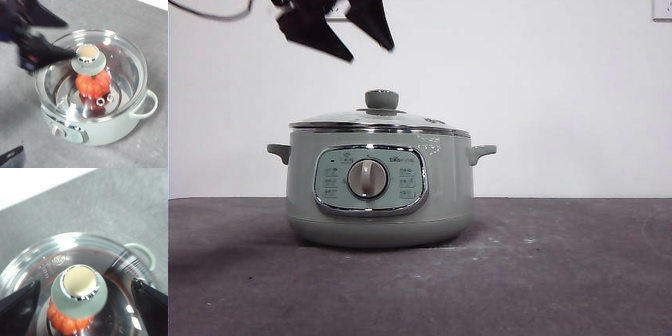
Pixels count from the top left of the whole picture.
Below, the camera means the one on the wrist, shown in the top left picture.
<question>lateral offset of the pumpkin at [92, 85] from the gripper fingers? Report lengths in cm. Answer in JSON. Count right as positive.</question>
<answer>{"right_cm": -2.8}</answer>
<question>Sideways adjustment for the lid at [92, 73]? Report lengths in cm. Answer in JSON. Count right as positive.</question>
<answer>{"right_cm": -2.5}</answer>
<question>How far ahead of your fingertips is the pumpkin at [92, 85], counting only the way the gripper faces? Report lengths in cm. Answer in JSON.</question>
<answer>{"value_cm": 37.6}</answer>
<question>How far does the hand need to go straight ahead to be even with the lid at [92, 73]? Report lengths in cm. Answer in JSON.</question>
<answer>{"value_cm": 32.5}</answer>
